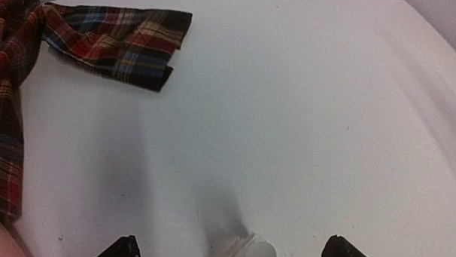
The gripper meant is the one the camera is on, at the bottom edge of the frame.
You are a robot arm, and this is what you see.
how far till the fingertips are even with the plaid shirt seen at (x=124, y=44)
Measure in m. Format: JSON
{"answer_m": 0.189}
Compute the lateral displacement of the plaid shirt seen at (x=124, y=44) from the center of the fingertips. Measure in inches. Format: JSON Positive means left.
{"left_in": 4.5}
